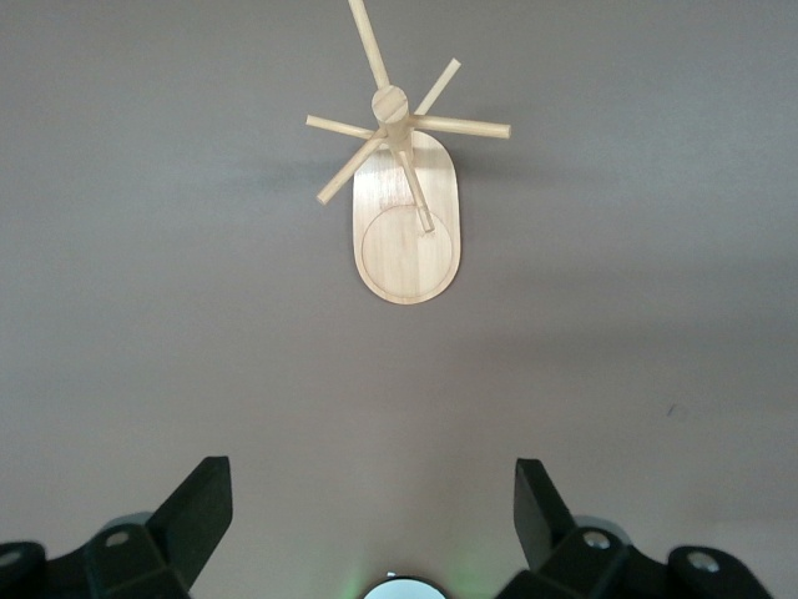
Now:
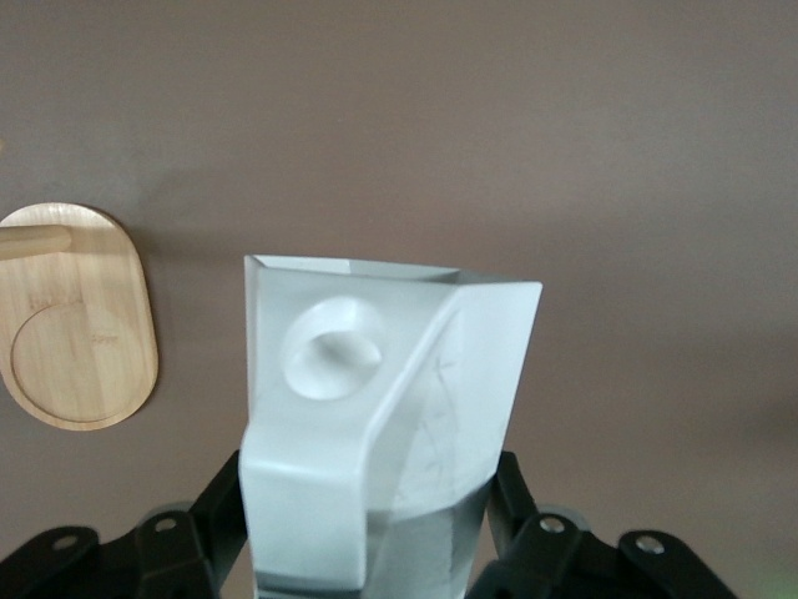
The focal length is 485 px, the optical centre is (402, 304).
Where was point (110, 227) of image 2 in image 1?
[440, 148]
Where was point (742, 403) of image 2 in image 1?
out of view
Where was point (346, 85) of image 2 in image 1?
[619, 37]
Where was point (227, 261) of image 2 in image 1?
[517, 177]
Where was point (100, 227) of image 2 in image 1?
[434, 148]
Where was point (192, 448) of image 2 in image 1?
[476, 326]
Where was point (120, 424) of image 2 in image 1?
[430, 301]
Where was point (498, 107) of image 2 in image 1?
[745, 48]
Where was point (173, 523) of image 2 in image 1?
on the gripper
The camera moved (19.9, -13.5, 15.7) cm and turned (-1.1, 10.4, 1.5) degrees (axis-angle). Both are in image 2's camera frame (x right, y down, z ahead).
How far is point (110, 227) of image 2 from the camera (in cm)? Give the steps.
Same point in image 1: (440, 148)
Lens distortion: small
Without the rotation = (440, 148) rotated by (1.1, -10.4, -1.5) degrees = (347, 137)
Parallax in x = 347 - 110 = 237 px
Pixels from centre = 347 - 402 = -55 px
Depth = (focal length * move right - pixels from centre * move ahead) / parallax = (485 * 19.9 - (-55) * 15.7) / 237 = (9651.5 - (-863.5)) / 237 = 10515 / 237 = 44.4 cm
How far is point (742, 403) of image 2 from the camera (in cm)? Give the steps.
Same point in image 1: out of view, so can't triangulate
Estimated depth: about 59.4 cm
